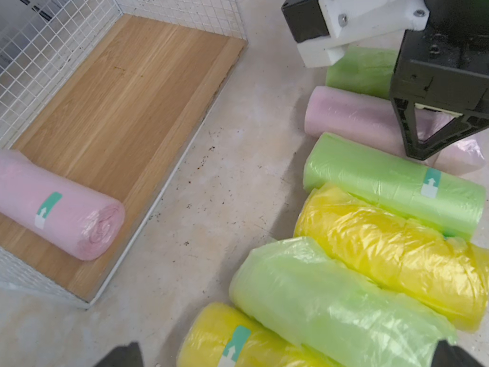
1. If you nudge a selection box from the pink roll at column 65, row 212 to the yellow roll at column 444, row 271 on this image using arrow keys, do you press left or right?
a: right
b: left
a
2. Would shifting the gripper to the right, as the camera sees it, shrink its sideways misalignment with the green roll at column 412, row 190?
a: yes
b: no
a
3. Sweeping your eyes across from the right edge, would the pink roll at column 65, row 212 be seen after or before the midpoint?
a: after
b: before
a
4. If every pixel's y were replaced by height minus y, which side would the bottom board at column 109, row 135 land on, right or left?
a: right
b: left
b
